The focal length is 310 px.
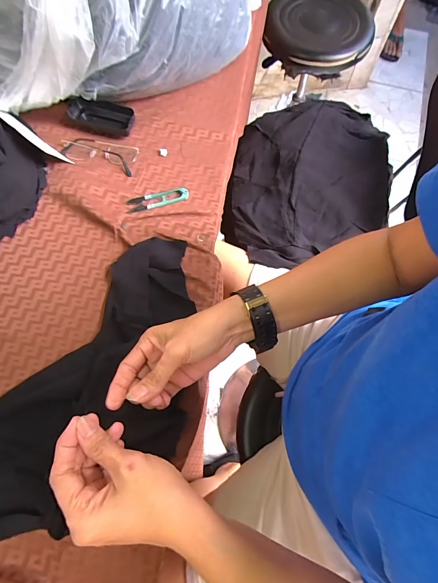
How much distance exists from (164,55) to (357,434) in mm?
563

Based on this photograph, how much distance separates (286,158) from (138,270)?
0.412 metres

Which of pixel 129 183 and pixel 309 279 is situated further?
pixel 129 183

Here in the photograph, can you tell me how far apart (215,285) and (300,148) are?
383 millimetres

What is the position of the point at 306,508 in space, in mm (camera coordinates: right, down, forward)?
(116, 290, 417)

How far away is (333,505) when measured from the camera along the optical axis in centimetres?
34.4

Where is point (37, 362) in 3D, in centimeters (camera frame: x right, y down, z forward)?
(-24.0, 9.3, 41.2)

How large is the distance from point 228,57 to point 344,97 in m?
1.130

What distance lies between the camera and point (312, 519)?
40.8 centimetres

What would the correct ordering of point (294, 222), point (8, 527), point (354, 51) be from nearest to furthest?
1. point (8, 527)
2. point (294, 222)
3. point (354, 51)

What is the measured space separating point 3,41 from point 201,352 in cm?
49.8

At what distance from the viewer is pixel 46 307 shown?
17.24 inches

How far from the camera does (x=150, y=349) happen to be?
0.327 metres

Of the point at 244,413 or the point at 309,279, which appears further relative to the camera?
the point at 244,413

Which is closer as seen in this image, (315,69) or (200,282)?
(200,282)

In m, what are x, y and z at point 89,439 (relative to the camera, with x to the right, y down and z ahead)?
(-0.108, 0.124, 0.261)

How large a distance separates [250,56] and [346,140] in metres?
0.261

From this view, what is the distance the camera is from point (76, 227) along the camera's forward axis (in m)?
0.481

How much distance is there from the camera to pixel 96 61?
431 millimetres

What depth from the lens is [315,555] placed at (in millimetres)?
383

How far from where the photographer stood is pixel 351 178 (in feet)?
2.096

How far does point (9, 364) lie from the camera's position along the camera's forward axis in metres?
0.410

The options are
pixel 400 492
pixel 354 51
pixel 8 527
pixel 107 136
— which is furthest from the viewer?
pixel 354 51
